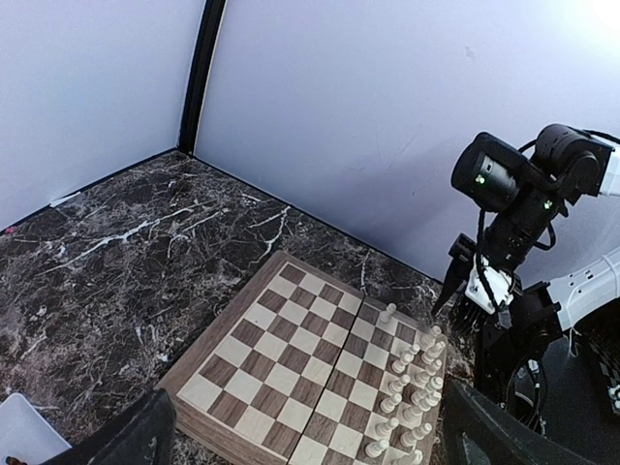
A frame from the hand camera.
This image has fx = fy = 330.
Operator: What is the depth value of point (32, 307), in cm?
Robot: Its depth is about 30.2 cm.
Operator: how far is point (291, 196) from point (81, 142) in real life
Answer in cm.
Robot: Around 43.8 cm, point to point.
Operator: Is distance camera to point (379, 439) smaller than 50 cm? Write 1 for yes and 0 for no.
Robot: 1
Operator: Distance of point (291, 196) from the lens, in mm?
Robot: The depth is 715 mm.
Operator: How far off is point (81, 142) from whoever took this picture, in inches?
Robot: 18.7 in.
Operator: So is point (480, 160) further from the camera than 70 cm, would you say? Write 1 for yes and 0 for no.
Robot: 0
